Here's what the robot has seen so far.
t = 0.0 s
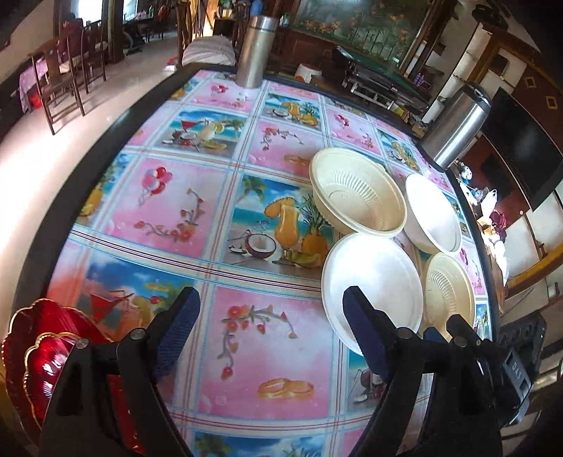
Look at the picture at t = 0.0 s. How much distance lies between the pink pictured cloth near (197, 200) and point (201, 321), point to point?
5.4 inches
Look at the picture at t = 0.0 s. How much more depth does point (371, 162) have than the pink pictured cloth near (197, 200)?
1.7 inches
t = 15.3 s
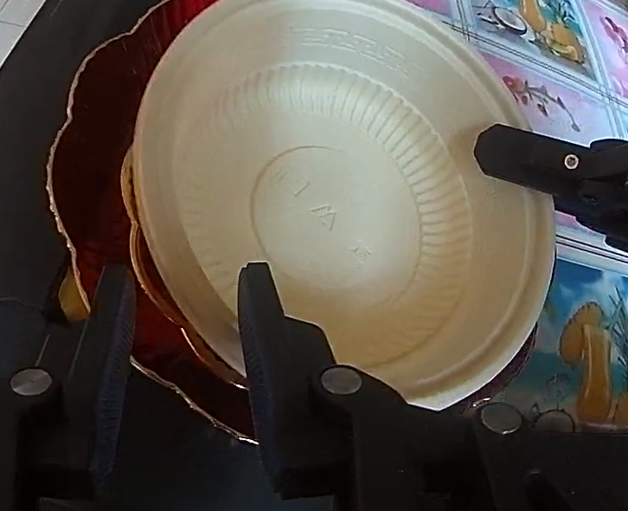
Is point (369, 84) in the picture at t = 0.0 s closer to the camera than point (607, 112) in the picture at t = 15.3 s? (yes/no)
No
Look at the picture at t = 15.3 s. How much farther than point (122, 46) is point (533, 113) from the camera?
5.6 inches
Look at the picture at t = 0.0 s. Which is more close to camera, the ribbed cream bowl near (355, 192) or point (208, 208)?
Point (208, 208)
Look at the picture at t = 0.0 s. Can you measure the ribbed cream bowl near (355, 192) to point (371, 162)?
2.0 inches
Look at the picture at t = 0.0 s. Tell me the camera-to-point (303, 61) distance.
90.5 inches
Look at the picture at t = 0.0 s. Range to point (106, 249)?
7.3 inches
